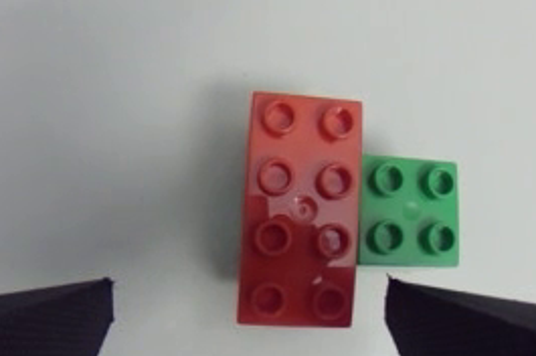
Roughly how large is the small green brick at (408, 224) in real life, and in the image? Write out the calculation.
Physical span ~ 3.0 cm
Edge pixels: (407, 266), (412, 160)
Span in the image = sqrt((412 - 407)**2 + (266 - 160)**2) = 106 px
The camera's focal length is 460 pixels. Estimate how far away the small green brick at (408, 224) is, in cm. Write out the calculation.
Depth = focal length * physical span / span in the image = 460 * 3.0 / 106 = 13.0 cm
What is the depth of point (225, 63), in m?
0.174
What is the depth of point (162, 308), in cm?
15.2
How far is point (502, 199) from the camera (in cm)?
16.8
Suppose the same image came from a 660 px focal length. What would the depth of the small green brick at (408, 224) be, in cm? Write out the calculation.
Depth = focal length * physical span / span in the image = 660 * 3.0 / 106 = 18.7 cm
